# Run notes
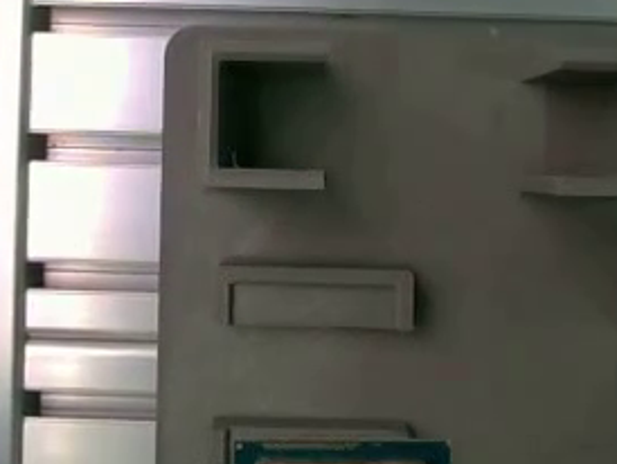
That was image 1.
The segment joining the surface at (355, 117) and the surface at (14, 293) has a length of 11.9 cm.
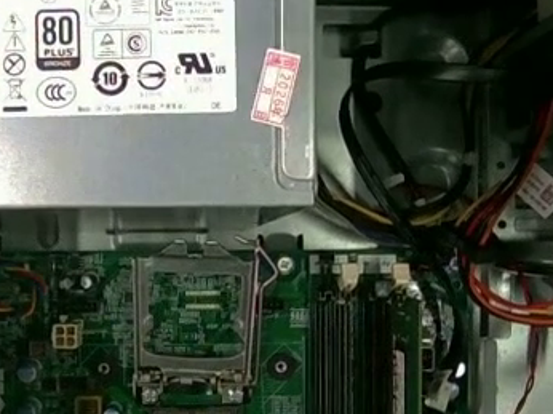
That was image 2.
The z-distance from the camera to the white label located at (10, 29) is 12.3 cm.
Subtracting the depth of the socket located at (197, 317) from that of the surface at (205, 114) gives -13.5 cm.
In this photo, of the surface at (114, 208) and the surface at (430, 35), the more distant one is the surface at (430, 35).
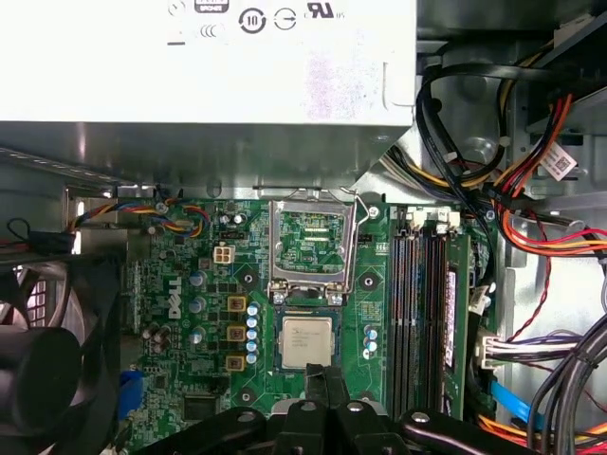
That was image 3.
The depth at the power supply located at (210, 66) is 9.4 cm.
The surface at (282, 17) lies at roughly 9.3 cm from the camera.
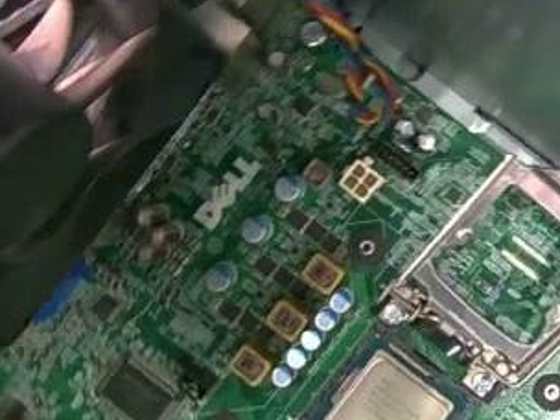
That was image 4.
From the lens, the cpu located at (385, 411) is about 22.6 cm away.
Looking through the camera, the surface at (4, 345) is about 18.5 cm away.
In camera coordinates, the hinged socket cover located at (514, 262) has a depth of 22.8 cm.
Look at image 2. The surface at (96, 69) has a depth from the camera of 12.5 cm.
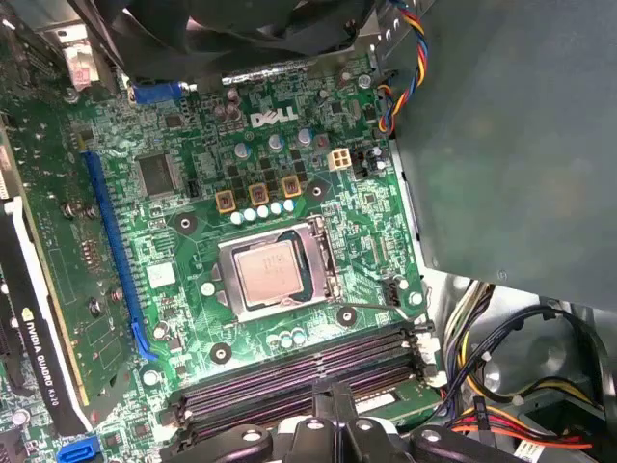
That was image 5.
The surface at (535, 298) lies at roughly 25.8 cm from the camera.
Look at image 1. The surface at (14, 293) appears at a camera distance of 27.8 cm.
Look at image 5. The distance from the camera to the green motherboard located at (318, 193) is 22.0 cm.
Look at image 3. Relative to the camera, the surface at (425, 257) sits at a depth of 23.0 cm.
